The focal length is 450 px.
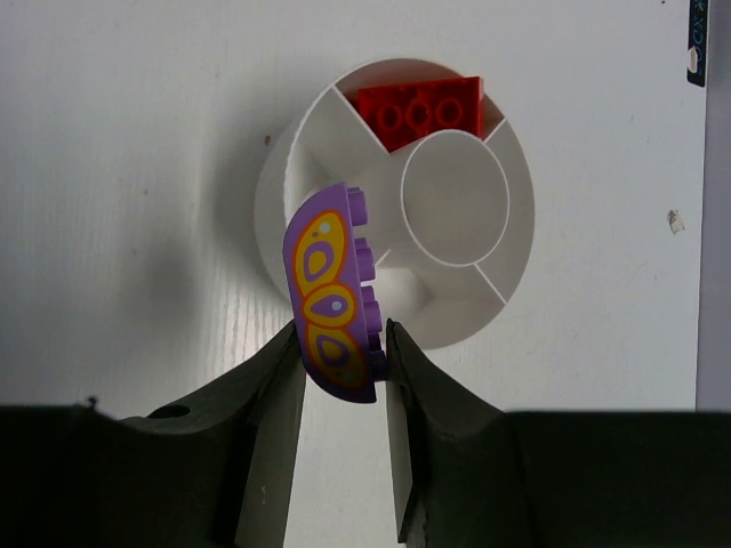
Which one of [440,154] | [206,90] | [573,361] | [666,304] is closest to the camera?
[440,154]

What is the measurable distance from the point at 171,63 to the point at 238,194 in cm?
8.3

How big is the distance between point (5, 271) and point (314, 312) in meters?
0.205

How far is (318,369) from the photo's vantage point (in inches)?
4.82

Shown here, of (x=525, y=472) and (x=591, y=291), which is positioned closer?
(x=525, y=472)

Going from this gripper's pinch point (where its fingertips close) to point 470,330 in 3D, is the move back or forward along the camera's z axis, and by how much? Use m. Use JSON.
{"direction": "forward", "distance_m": 0.096}

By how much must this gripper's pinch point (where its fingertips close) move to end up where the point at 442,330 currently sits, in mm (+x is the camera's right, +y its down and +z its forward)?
(50, 12, 104)

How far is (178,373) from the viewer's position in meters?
0.264

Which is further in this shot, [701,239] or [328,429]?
[701,239]

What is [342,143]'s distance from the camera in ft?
0.744

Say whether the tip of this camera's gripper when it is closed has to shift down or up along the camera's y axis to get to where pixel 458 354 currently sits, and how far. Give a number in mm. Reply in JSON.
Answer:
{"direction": "down", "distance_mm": 42}

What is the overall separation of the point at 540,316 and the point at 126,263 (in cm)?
32.4

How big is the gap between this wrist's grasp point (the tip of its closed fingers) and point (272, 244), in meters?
0.095

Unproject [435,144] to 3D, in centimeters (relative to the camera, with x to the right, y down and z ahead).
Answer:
(3.2, -6.3, 20.7)

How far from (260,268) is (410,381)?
0.682 ft

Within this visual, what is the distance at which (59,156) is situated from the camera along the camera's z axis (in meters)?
0.236

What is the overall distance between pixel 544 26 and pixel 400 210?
0.306 meters

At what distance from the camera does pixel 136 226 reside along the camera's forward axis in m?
0.253

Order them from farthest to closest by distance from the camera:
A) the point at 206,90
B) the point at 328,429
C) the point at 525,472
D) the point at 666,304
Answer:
the point at 666,304
the point at 328,429
the point at 206,90
the point at 525,472

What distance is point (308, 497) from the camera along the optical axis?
30.2cm

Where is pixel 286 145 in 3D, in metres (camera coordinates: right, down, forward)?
(-0.037, -0.064, 0.210)

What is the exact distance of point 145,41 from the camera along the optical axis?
253 mm

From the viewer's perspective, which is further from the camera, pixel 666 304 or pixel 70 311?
pixel 666 304

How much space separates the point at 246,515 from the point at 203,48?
276 mm

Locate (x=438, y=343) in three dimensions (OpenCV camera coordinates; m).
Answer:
(0.038, 0.033, 0.239)

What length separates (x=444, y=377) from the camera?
0.097 meters

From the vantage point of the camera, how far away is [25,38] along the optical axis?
229 mm
